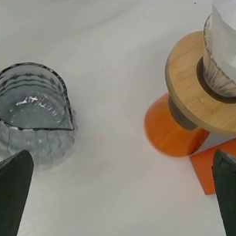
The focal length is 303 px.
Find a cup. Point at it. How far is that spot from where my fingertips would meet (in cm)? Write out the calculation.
Where the fingertips would meet: at (122, 158), depth ~ 14.9 cm
Cup: at (167, 132), depth ~ 38.2 cm
Forward = object depth - fingertip depth = 38.2 - 14.9 = 23.3 cm
Right of the fingertips ~ 5.1 cm
Down from the fingertips ~ -0.2 cm
Straight-line distance = sqrt(forward**2 + right**2 + down**2) = sqrt(23.3**2 + 5.1**2 + (-0.2)**2) = 23.9 cm
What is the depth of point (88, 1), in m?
0.492
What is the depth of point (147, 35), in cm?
49.3
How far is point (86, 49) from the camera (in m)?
0.453
